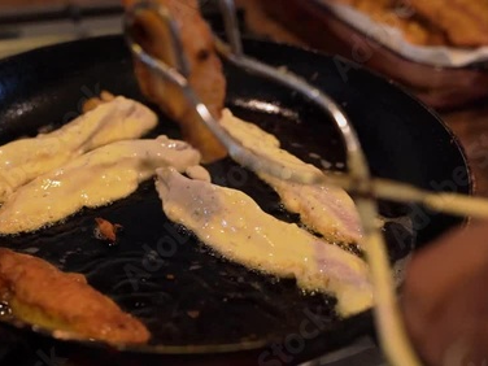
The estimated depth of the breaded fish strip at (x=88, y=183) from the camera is twenty-seven inches.
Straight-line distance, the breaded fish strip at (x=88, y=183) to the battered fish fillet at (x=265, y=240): four inches.
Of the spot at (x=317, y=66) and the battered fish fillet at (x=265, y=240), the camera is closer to the battered fish fillet at (x=265, y=240).
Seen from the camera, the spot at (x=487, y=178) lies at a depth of twenty-nine inches.
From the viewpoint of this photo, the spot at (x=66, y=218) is twenty-six inches away.
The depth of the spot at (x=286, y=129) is twenty-nine inches.
